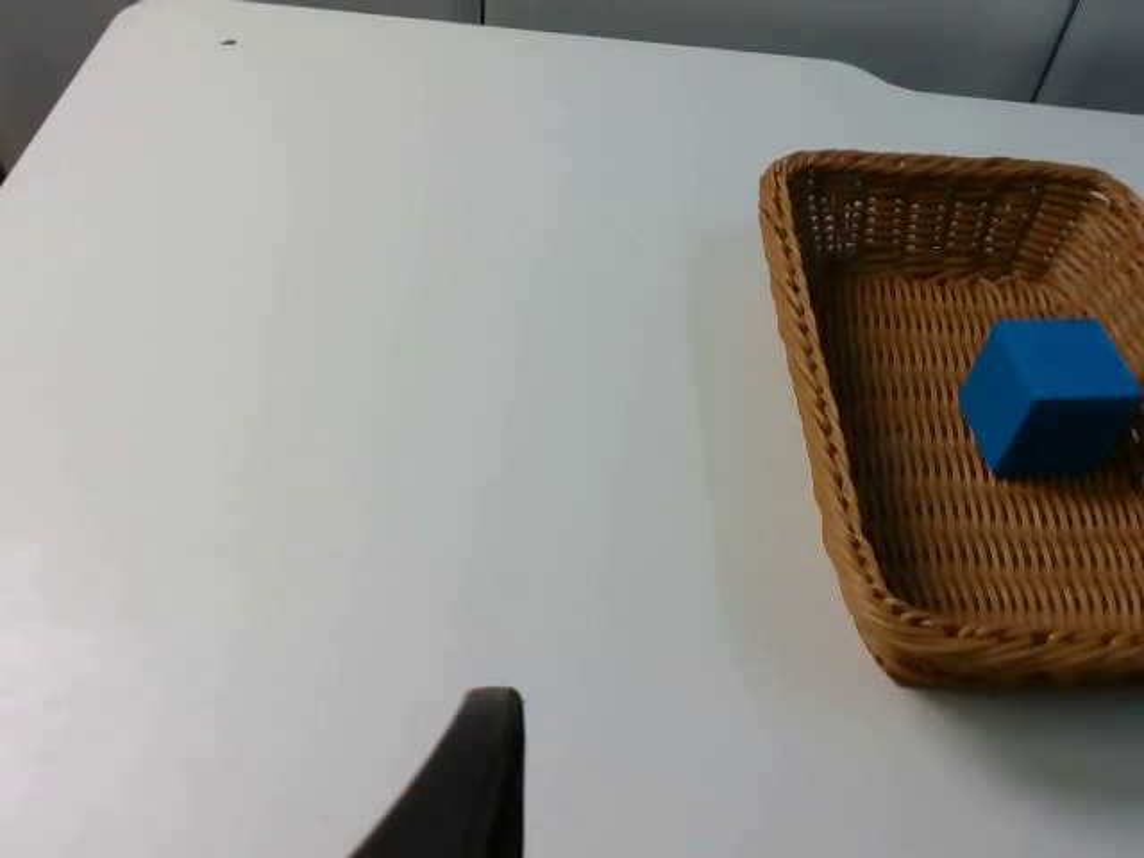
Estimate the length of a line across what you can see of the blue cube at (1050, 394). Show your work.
Physical span ≈ 7.1 cm
Endpoints: (1050, 319), (1050, 476)
Apparent span = 476 - 319 = 157 px
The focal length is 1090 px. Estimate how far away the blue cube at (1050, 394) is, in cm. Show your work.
Depth = focal length × physical span / apparent span = 1090 × 7.1 / 157 = 49.3 cm
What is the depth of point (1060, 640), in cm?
39.0
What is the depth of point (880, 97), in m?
0.736
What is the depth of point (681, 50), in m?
0.758
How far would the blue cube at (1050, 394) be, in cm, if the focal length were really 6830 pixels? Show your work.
Depth = focal length × physical span / apparent span = 6830 × 7.1 / 157 = 308.9 cm
